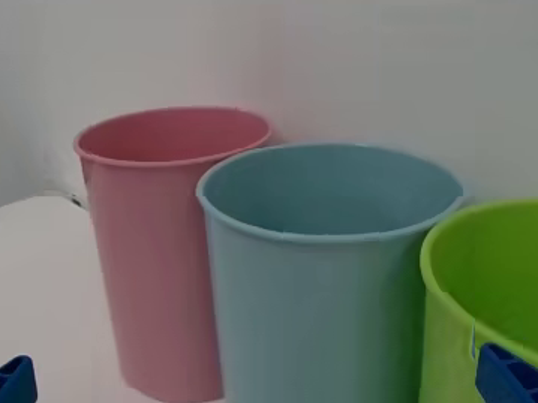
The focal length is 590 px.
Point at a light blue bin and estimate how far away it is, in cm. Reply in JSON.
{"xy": [318, 283], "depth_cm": 30.5}
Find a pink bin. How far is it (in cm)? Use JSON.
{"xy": [147, 220], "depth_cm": 43.0}
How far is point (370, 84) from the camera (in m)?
0.444
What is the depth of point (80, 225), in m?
0.845
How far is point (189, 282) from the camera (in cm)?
44.9
